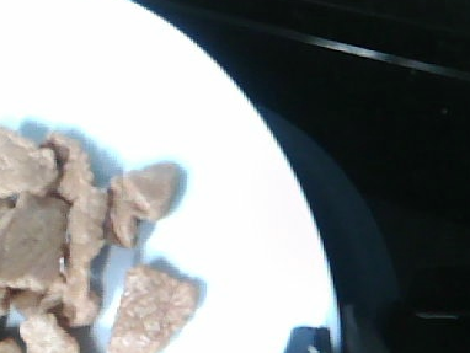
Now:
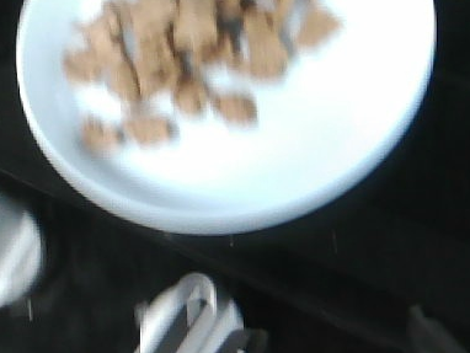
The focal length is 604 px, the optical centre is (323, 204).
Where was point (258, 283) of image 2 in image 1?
out of view
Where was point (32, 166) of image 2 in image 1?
out of view
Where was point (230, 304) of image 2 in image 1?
out of view
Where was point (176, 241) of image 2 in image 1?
out of view
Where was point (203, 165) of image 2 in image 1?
out of view
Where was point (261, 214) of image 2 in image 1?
out of view
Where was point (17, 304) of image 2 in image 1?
out of view
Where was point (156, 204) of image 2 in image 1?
out of view
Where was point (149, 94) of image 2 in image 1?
out of view
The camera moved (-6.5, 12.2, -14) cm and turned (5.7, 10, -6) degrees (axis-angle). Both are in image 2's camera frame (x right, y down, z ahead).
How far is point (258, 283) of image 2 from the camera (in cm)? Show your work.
In image 1: out of view, so can't triangulate
Depth by eye ≈ 26.1 cm
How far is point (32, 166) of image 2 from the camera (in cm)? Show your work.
In image 1: out of view, so can't triangulate
Depth by eye ≈ 28.5 cm
